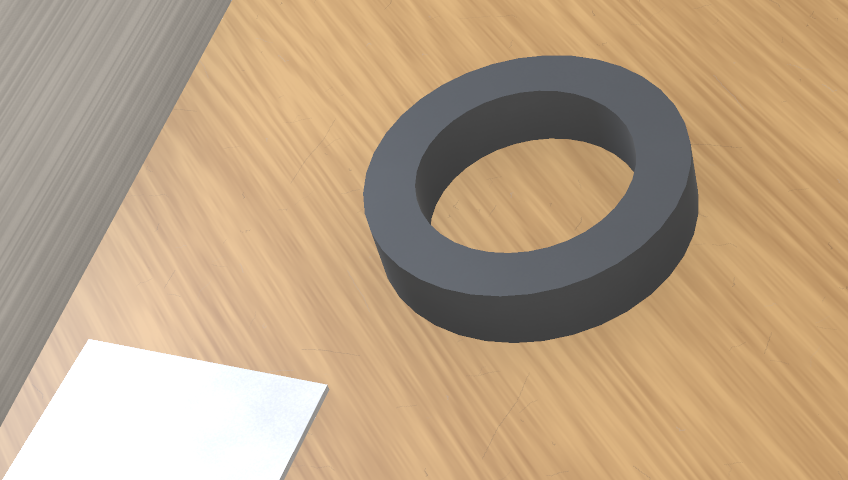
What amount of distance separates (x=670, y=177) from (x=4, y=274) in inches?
8.92

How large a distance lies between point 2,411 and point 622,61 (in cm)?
25.8

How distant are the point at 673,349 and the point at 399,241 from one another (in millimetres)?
98

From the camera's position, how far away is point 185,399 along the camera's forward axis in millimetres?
591

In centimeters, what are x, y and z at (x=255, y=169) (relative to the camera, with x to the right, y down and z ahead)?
(-6.3, -2.6, 66.4)

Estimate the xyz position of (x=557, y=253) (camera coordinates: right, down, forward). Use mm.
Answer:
(43, 4, 570)

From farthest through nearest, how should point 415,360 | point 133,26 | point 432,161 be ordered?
point 133,26, point 432,161, point 415,360

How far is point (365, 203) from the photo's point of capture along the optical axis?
1.982 ft

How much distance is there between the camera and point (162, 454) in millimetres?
577

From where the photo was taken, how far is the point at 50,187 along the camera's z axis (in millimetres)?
622

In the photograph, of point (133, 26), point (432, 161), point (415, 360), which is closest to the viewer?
point (415, 360)

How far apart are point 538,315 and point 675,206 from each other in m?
0.057

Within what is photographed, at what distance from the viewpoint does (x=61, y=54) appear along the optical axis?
621mm

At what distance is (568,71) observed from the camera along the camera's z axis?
626mm

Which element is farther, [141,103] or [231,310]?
[141,103]

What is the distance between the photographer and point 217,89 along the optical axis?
0.700 m

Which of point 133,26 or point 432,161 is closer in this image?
point 432,161

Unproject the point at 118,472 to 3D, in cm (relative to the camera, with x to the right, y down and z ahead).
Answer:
(-10.0, 7.6, 57.6)

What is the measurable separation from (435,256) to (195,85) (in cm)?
17.0

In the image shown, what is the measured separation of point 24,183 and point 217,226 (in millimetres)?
75

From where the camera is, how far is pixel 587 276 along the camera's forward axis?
560mm

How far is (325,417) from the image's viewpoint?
576 millimetres
